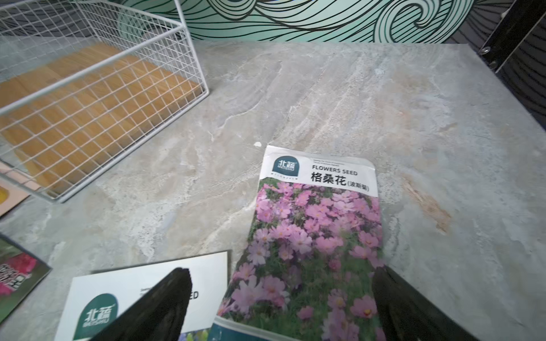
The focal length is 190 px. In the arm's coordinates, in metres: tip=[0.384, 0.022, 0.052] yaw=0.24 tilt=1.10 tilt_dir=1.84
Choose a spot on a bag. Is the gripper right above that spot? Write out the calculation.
Bag: at (300, 294)
Where the gripper would land: (281, 289)
Gap right in the image ~ 0.013 m
Gap up in the image ~ -0.003 m
Image right, in the arm's axes = (cos(yaw), sin(yaw)) = (cos(0.24), sin(0.24)) = (0.971, 0.238)
Image up, in the arm's axes = (-sin(yaw), cos(yaw)) = (-0.238, 0.971)
Move = gap right * image right + gap up * image up = 0.013 * (0.971, 0.238) + (-0.003) * (-0.238, 0.971) = (0.013, 0.000) m
Target = tip + move = (0.384, 0.022) + (0.013, 0.000) = (0.397, 0.022) m
Length of the move = sqrt(0.013**2 + 0.000**2) = 0.013 m
Lined up (within 0.02 m)? 0.013 < 0.02, so yes
